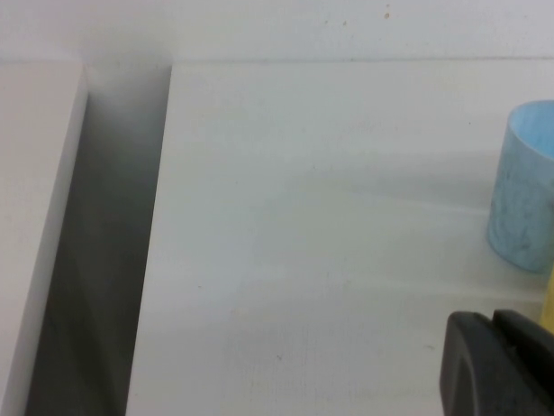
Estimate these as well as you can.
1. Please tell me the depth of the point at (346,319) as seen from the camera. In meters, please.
The depth of the point at (346,319) is 0.318 m.
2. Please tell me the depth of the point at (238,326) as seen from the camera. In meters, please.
The depth of the point at (238,326) is 0.313 m.
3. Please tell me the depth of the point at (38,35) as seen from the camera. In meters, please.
The depth of the point at (38,35) is 0.560 m.
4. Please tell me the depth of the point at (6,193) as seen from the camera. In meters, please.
The depth of the point at (6,193) is 0.416 m.
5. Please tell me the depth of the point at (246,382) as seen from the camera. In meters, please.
The depth of the point at (246,382) is 0.285 m.
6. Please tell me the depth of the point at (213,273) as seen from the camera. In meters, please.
The depth of the point at (213,273) is 0.344 m.
